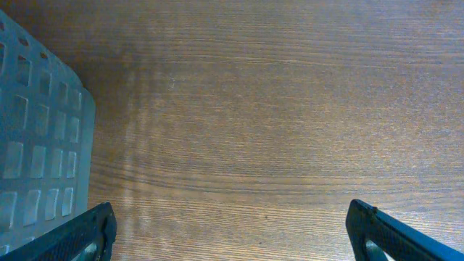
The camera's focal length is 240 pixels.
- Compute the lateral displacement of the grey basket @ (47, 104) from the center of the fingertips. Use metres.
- Left 0.172 metres
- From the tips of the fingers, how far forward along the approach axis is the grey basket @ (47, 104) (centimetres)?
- 13.4 centimetres
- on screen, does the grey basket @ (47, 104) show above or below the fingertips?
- Above
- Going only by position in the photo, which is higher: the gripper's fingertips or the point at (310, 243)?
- The gripper's fingertips
